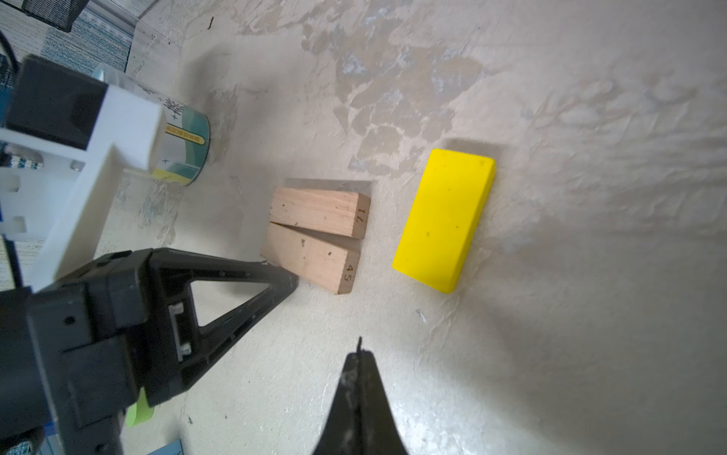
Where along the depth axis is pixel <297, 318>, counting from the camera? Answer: 17.8 centimeters
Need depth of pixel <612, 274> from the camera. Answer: 9.8 centimeters
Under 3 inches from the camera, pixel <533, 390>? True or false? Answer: False
